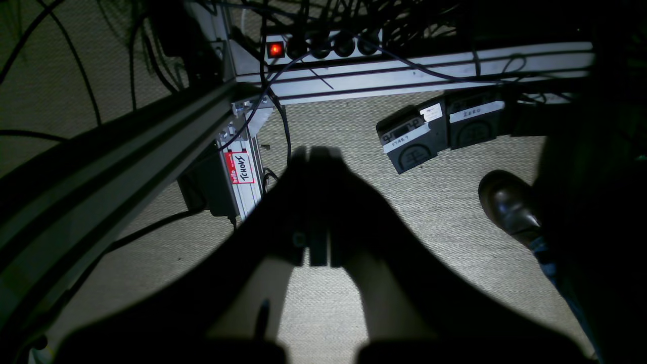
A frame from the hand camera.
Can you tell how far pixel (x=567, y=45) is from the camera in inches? 16.5 inches.
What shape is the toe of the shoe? The toe of the shoe is rounded.
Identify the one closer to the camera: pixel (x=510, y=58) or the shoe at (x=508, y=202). Pixel (x=510, y=58).
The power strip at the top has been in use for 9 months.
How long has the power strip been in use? The power strip has been in use for 9 months.
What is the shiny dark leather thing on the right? It is a shoe.
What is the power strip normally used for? Plugging in several electrical devices
